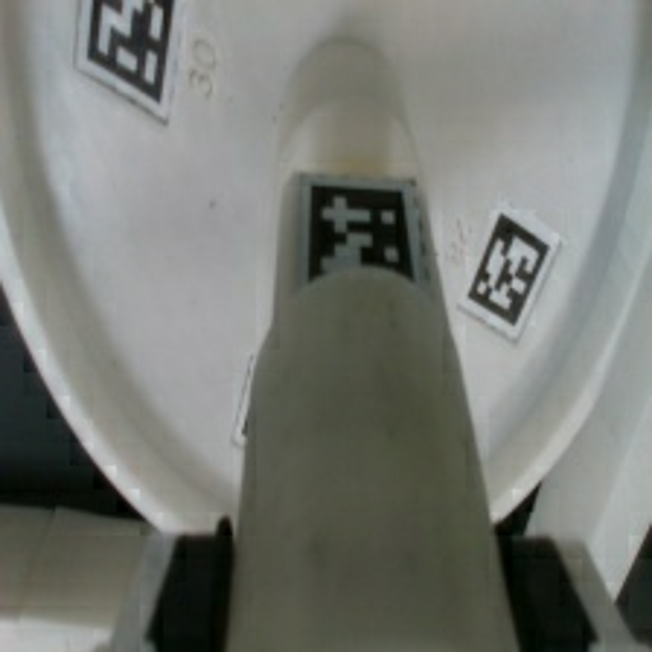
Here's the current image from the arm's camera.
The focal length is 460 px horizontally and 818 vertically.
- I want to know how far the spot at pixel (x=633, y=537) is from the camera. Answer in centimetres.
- roughly 16.8 cm
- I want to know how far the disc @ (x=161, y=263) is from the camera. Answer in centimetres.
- roughly 15.0 cm
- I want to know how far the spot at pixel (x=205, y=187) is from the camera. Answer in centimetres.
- roughly 14.2 cm
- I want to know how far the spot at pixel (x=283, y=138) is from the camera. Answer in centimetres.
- roughly 13.2 cm
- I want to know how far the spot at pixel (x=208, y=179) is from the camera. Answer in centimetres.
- roughly 14.2 cm
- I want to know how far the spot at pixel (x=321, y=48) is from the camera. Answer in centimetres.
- roughly 13.0 cm
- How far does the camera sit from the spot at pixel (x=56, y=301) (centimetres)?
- roughly 15.0 cm
